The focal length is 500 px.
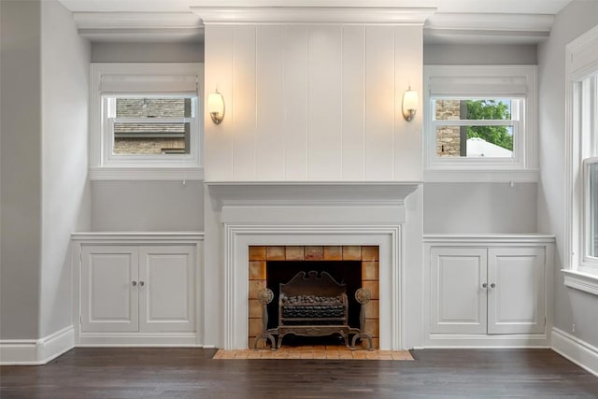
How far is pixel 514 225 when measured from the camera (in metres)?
4.38

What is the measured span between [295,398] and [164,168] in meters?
2.37

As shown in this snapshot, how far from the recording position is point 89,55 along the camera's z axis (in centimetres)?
433

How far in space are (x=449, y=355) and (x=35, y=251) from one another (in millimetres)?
3123

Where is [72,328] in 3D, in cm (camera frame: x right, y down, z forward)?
(-180, 103, 397)

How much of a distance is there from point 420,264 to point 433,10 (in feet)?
6.45

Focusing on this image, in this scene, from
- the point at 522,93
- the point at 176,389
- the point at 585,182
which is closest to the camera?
the point at 176,389

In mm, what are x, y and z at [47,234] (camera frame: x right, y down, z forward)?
(-1828, 251, 3621)

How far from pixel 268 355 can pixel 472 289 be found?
5.50 feet

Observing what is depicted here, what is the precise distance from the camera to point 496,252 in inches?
155

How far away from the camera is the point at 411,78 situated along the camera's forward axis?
12.8 feet

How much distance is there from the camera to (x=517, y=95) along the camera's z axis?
4.37 meters

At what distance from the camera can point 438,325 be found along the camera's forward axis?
397 cm

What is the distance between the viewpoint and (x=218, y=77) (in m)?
3.92

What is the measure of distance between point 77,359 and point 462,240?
3.05 metres

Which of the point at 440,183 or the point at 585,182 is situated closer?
the point at 585,182

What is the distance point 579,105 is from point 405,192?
1.42m

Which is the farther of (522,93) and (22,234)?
(522,93)

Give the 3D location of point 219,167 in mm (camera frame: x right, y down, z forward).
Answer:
(-627, -250, 3918)

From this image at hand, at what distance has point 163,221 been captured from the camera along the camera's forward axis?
14.4 ft

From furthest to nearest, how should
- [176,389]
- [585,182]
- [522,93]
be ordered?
[522,93]
[585,182]
[176,389]

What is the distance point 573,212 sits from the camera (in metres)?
3.71

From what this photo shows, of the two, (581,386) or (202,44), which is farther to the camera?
(202,44)
